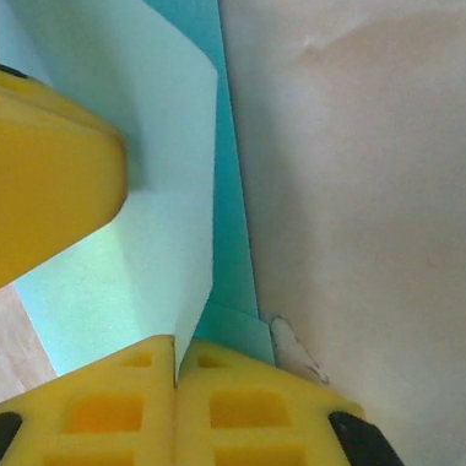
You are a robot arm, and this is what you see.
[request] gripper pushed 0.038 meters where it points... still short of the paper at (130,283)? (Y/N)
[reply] N
